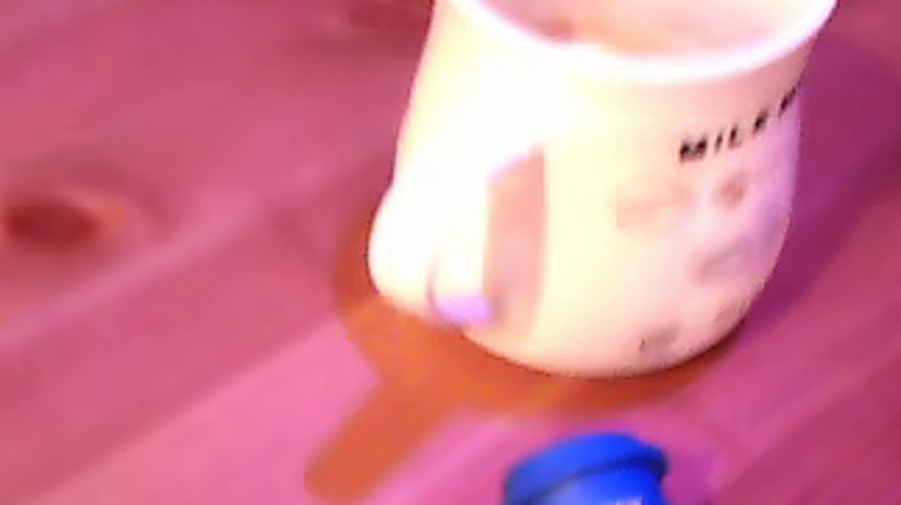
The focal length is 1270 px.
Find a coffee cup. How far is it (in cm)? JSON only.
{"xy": [609, 90], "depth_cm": 22.9}
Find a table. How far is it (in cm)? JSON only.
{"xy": [12, 397], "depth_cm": 28.0}
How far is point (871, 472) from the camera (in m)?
0.284
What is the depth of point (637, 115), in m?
0.234
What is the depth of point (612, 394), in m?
0.293
